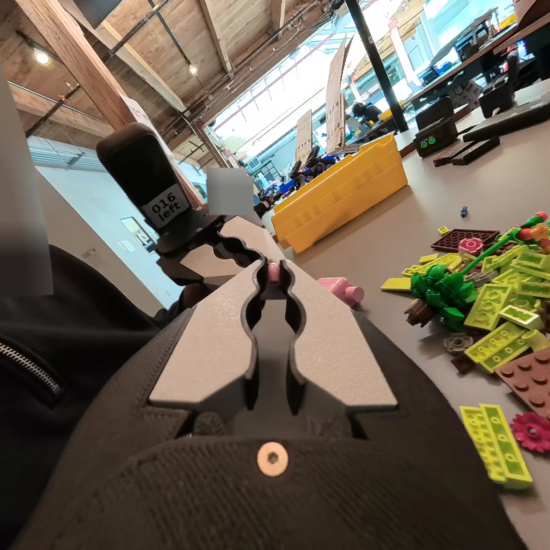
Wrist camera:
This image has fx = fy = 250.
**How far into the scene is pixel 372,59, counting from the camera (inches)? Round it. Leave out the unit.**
57

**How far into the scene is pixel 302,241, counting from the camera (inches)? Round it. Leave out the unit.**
22

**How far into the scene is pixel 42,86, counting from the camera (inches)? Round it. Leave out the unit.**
124

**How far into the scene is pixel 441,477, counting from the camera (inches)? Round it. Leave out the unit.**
2

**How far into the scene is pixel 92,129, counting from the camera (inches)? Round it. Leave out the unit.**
152

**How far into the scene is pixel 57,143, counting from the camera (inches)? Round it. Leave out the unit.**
148

